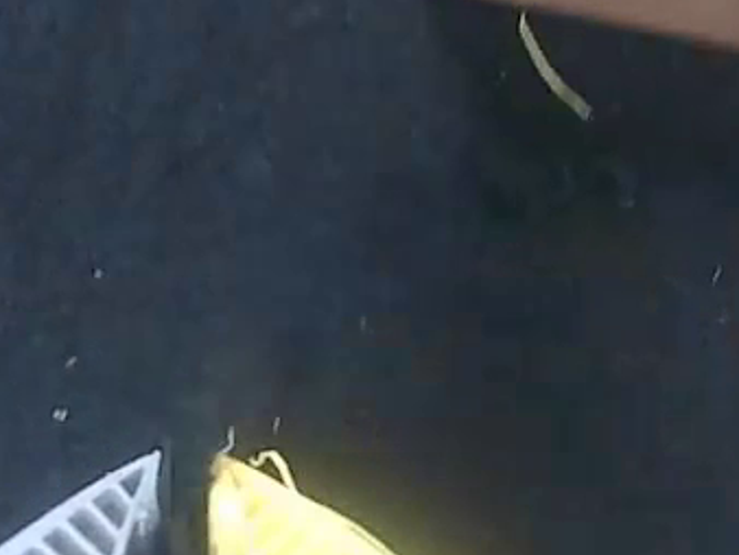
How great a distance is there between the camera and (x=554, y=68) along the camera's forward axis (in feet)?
0.606

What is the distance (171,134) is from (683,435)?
10.2 centimetres

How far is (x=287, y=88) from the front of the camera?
166mm

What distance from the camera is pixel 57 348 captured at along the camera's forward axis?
5.63 inches

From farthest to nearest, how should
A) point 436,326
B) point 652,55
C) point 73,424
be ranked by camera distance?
point 652,55 > point 436,326 > point 73,424

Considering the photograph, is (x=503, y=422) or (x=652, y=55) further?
(x=652, y=55)

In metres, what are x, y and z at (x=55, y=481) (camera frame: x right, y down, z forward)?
(-0.045, 0.030, 0.139)

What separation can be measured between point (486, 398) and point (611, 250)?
0.037 meters

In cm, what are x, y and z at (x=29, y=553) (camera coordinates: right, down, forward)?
(-3.7, 3.0, 10.3)

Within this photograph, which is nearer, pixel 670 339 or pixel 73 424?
pixel 73 424

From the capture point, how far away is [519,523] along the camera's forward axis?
16.3 cm

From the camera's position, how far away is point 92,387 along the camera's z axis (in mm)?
144

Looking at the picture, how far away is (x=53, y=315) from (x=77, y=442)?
0.063ft

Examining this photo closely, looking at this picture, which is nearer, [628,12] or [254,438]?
[254,438]

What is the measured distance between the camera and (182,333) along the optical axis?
0.150 metres

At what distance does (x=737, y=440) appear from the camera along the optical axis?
18.1 cm

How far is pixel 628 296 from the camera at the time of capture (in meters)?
0.180

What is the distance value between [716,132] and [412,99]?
61mm

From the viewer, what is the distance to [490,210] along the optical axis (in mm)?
174

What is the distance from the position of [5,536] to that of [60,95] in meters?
0.067

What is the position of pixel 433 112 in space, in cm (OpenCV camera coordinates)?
(1.1, -2.8, 17.4)

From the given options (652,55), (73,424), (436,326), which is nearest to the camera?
(73,424)
